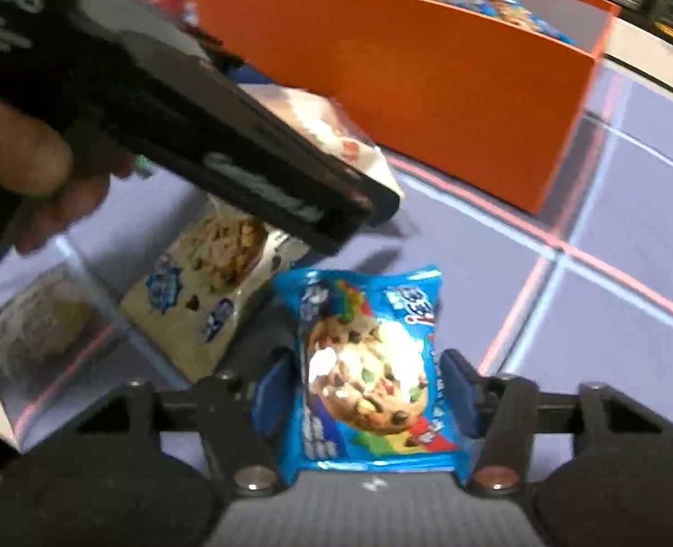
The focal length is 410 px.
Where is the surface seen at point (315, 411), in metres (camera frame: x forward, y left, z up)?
(0.123, 0.007, -0.043)

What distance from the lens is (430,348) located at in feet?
0.43

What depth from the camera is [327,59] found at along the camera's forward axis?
229 millimetres

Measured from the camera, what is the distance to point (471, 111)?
0.646 feet

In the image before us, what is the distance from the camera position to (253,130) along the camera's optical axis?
4.13 inches

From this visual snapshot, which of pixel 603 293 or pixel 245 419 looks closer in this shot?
pixel 245 419

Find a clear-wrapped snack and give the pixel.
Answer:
(38, 326)

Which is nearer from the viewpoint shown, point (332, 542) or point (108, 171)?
point (332, 542)

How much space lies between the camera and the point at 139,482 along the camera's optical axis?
0.171 feet

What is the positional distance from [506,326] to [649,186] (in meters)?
0.18

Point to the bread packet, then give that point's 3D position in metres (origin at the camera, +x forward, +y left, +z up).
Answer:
(332, 127), at (0.195, 0.003, 0.072)

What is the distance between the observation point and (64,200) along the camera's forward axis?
0.12 m

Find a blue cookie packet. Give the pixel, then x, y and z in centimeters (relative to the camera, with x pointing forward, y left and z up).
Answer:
(365, 377), at (12.6, -0.9, -3.2)

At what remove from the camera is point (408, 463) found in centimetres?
11.5

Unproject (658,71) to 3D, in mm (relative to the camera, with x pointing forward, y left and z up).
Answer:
(955, -1080, 689)

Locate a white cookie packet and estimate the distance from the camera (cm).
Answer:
(199, 288), 17.9 cm

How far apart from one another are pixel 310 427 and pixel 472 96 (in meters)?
0.17

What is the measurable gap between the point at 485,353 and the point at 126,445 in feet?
0.50

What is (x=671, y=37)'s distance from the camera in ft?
2.77

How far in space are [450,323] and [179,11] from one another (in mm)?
522

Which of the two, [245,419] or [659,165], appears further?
[659,165]
